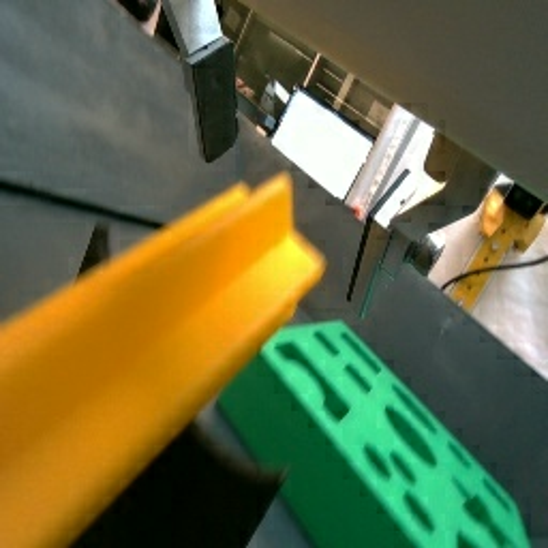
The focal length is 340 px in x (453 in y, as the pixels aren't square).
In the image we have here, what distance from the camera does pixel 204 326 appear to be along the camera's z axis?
110 mm

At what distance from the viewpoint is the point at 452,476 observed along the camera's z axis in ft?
0.946

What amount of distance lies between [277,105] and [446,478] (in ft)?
12.285

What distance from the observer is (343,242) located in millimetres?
552

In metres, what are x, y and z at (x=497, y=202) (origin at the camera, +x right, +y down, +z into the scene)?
(0.354, -0.083, 0.510)

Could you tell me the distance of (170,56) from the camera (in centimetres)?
49.3

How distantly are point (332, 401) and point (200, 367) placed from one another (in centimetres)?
18.7

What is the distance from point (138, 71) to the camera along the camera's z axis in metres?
0.429

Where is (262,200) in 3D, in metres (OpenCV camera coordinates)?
(-0.002, -0.021, 0.128)

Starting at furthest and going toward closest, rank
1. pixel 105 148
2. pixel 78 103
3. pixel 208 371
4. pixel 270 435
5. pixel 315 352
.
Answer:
pixel 105 148
pixel 78 103
pixel 315 352
pixel 270 435
pixel 208 371

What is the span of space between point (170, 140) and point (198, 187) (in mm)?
67

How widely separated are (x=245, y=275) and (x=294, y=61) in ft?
13.581

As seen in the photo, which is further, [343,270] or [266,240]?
[343,270]

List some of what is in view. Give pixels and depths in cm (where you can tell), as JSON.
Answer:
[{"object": "white panel", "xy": [326, 140], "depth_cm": 222.6}, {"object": "yellow cable", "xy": [514, 223]}]

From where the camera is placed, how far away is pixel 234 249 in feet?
0.392

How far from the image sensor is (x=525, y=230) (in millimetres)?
495

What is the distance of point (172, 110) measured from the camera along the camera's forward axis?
478 mm

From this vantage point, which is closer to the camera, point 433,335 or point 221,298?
point 221,298
